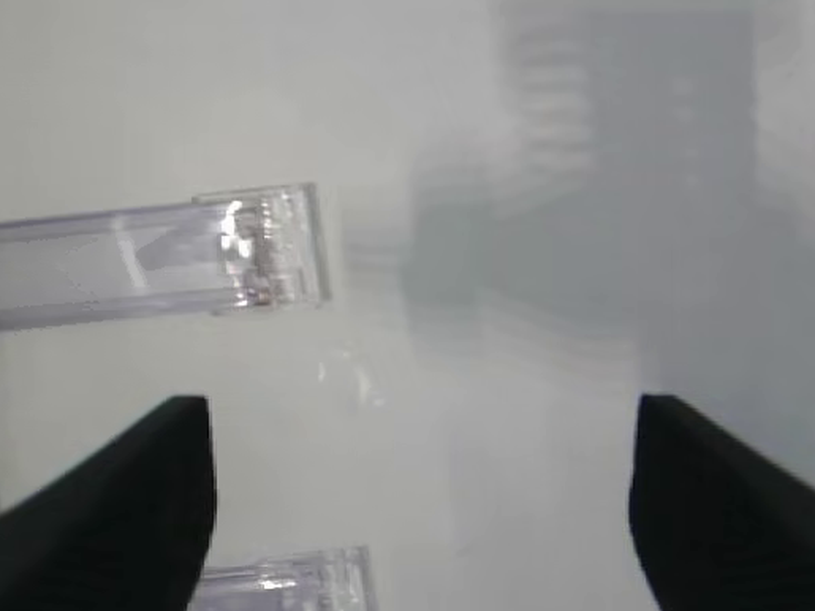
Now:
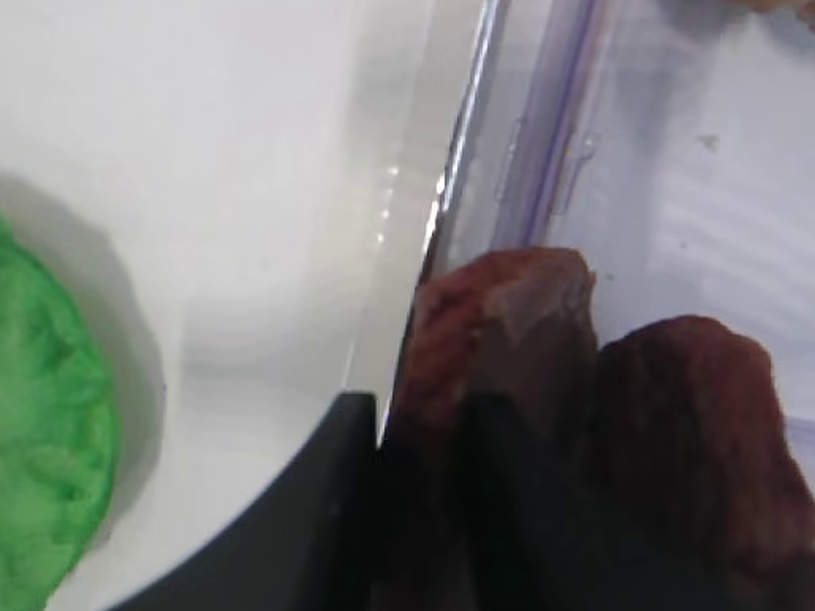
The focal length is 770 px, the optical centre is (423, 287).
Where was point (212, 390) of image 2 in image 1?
out of view
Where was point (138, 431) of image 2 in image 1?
out of view
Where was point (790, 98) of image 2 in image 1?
out of view
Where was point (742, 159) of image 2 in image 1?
out of view
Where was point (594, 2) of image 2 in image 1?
out of view
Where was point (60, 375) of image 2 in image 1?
out of view
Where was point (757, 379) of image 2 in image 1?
out of view
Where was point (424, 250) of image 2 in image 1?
out of view
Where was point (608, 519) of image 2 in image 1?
on the gripper
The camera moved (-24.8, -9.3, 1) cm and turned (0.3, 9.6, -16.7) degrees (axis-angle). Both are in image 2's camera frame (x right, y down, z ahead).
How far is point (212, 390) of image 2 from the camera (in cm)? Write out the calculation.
Match in image 1: out of view, so can't triangulate
Depth by eye ≈ 19.2 cm
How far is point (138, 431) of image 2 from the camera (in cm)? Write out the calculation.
Match in image 1: out of view, so can't triangulate
Depth by eye ≈ 19.2 cm
